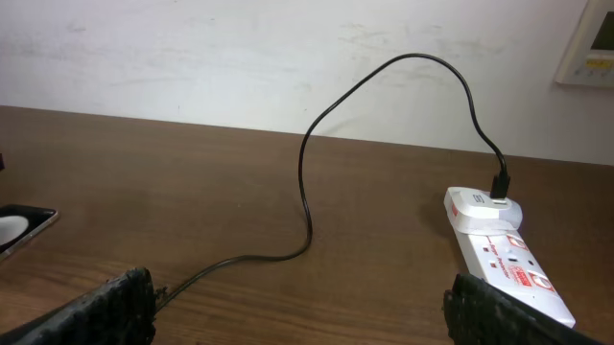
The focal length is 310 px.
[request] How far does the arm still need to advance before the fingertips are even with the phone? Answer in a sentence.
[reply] The remaining forward travel before the fingers are even with the phone is 231 mm.
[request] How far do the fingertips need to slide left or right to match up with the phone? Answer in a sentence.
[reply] Centering the tool tip on the phone calls for a sideways translation of 330 mm to the left.
